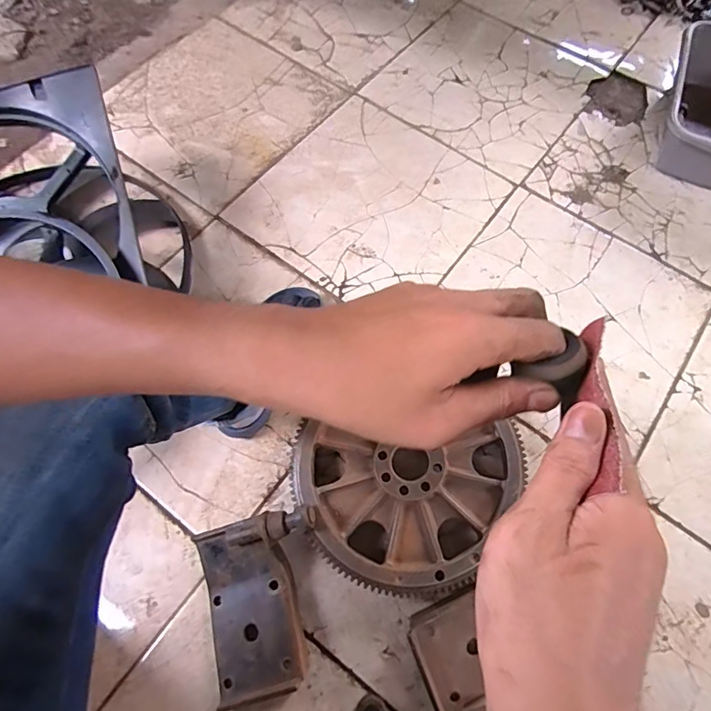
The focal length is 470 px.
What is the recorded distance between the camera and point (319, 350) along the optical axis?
19.1 centimetres

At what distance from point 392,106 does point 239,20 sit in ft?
1.41

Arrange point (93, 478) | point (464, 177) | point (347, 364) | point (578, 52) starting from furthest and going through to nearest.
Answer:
point (578, 52), point (464, 177), point (93, 478), point (347, 364)

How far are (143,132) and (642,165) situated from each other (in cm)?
98.7

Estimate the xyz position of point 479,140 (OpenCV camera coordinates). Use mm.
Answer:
(254, -436, 921)

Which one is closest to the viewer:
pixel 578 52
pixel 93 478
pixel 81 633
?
pixel 93 478

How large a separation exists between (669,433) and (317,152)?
0.79 metres

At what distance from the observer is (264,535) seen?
23.76 inches

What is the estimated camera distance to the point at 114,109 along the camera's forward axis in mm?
971

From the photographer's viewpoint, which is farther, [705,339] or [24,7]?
[24,7]

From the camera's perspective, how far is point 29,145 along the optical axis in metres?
0.94

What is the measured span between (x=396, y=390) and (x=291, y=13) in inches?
47.63

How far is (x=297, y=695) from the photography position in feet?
1.95

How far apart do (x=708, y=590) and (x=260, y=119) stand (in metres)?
1.10

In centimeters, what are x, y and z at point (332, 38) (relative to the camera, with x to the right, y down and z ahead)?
(-4.8, -71.5, 104.4)

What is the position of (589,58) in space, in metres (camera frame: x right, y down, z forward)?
(0.524, -0.663, 0.986)

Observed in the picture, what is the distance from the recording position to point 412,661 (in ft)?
1.96

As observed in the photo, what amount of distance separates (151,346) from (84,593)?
245 mm

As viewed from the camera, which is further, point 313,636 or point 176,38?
point 176,38

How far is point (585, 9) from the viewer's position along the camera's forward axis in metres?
1.04

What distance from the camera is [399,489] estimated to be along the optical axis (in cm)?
63.2

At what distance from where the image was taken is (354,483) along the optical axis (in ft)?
2.11

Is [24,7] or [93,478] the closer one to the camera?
[93,478]
